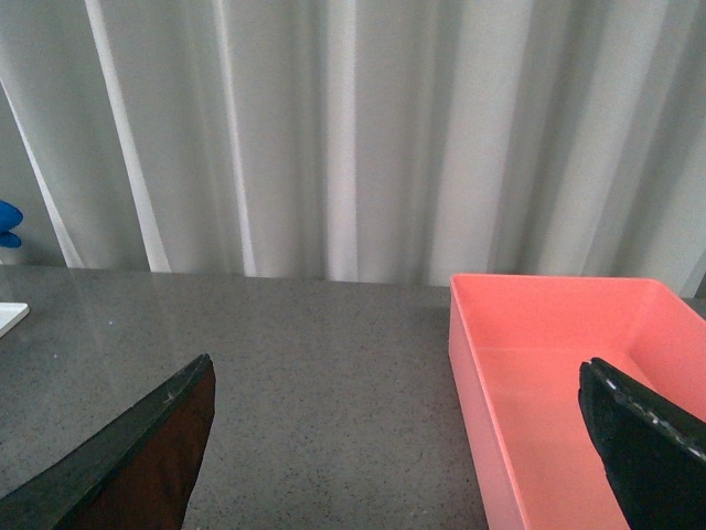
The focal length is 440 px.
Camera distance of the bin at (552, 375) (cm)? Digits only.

51.1

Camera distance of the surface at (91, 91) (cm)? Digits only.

61.2

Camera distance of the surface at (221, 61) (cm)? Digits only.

56.1

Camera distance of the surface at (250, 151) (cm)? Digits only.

61.0

